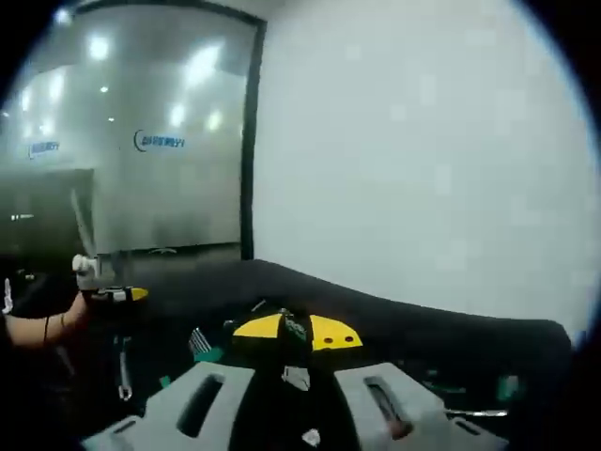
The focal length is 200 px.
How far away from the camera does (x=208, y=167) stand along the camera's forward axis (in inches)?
32.02

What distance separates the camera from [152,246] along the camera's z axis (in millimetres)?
666

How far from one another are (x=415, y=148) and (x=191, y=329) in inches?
23.67

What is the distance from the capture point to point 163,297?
40.1cm

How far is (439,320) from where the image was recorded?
0.297m

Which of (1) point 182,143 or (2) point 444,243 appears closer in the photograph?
(2) point 444,243

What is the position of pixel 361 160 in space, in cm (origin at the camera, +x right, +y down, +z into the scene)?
(17.3, -17.9, 51.6)

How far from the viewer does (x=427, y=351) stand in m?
0.207

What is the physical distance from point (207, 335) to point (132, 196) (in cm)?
68.7

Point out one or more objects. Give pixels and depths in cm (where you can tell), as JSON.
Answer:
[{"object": "white wall", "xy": [423, 169], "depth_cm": 38.9}, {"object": "frosted glass partition", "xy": [141, 141]}, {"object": "silver combination spanner", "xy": [123, 368]}, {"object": "toolbox tray", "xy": [423, 366], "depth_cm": 17.5}]

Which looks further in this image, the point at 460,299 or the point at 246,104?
the point at 246,104

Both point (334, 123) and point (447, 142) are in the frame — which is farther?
point (334, 123)

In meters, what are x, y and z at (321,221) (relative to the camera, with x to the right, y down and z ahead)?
(0.073, -0.010, 0.638)

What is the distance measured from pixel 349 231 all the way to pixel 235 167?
64.4 cm

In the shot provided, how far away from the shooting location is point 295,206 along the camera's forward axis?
72.3 centimetres

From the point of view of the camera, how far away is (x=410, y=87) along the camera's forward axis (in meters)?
0.367

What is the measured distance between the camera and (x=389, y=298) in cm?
47.3

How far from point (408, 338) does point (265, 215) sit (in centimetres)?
73.2
